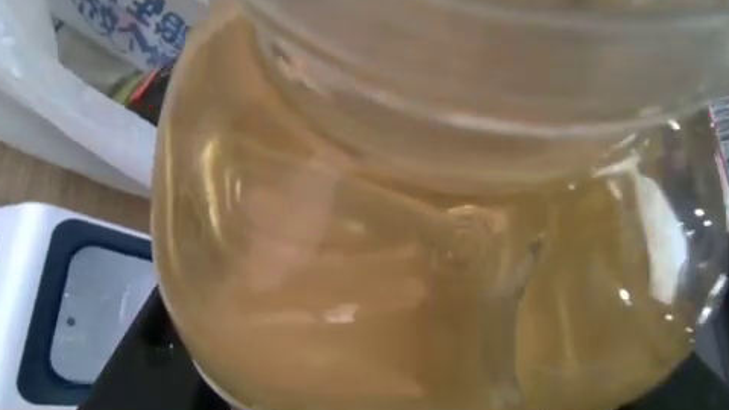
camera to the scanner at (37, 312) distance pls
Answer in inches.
8 inches
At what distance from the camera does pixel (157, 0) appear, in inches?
14 inches
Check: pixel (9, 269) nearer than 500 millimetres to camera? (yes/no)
Yes
